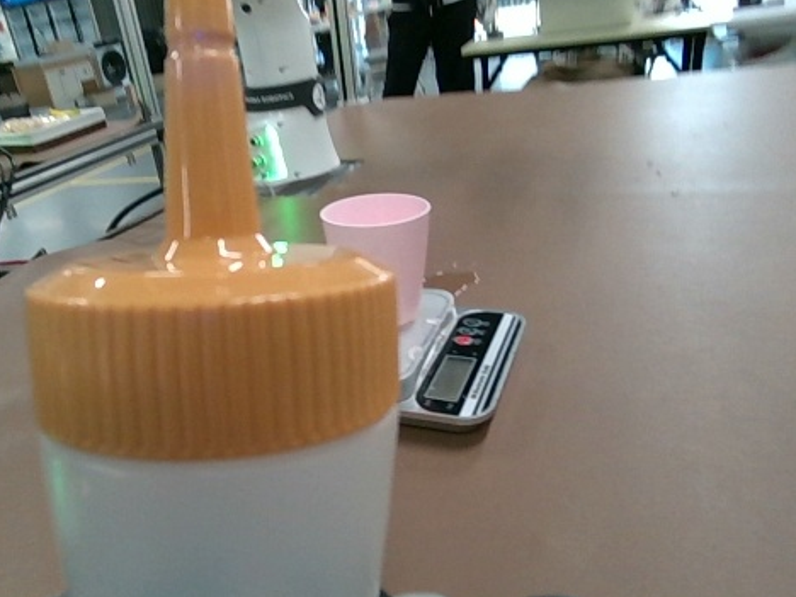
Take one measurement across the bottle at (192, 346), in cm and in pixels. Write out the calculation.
Real span ~ 4.8 cm
Opposite edges: (29, 346), (397, 346)
Apparent span = 397 - 29 = 368 px
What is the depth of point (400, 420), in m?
0.430
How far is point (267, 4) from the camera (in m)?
0.892
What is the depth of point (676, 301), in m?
0.527
